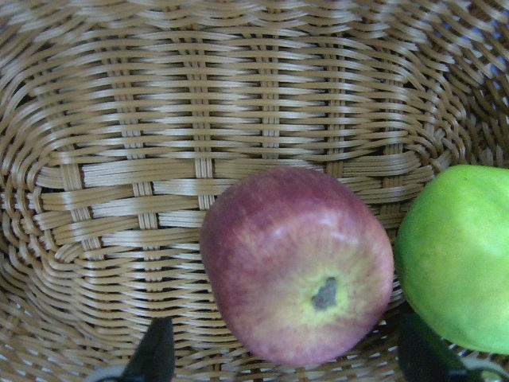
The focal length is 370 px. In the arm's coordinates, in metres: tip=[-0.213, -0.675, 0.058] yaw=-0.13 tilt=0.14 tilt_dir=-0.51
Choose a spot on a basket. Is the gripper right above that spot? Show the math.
Basket: pixel (140, 105)
Spot straight below the gripper: (283, 324)
Error right in the picture ≈ -0.060 m
Error up in the picture ≈ 0.096 m
Picture right, in the arm's axes = (cos(yaw), sin(yaw)) = (cos(-0.13), sin(-0.13)) = (0.992, -0.130)
Picture up, in the arm's axes = (-sin(yaw), cos(yaw)) = (0.130, 0.992)
Move = error right * picture right + error up * picture up = -0.060 * (0.992, -0.130) + 0.096 * (0.130, 0.992) = (-0.047, 0.103) m
Target = tip + move = (-0.213, -0.675) + (-0.047, 0.103) = (-0.260, -0.572) m
Distance to move = sqrt((-0.047)^2 + 0.103^2) = 0.113 m
Lined up (within 0.02 m)? 0.113 >= 0.02, so no
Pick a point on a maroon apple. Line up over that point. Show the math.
Maroon apple: pixel (297, 252)
Spot straight below the gripper: (283, 324)
Error right in the picture ≈ 0.001 m
Error up in the picture ≈ 0.040 m
Picture right, in the arm's axes = (cos(yaw), sin(yaw)) = (cos(-0.13), sin(-0.13)) = (0.992, -0.130)
Picture up, in the arm's axes = (-sin(yaw), cos(yaw)) = (0.130, 0.992)
Move = error right * picture right + error up * picture up = 0.001 * (0.992, -0.130) + 0.040 * (0.130, 0.992) = (0.006, 0.040) m
Target = tip + move = (-0.213, -0.675) + (0.006, 0.040) = (-0.207, -0.635) m
Distance to move = sqrt(0.006^2 + 0.040^2) = 0.040 m
Already lined up (within 0.02 m)? 0.040 >= 0.02, so no
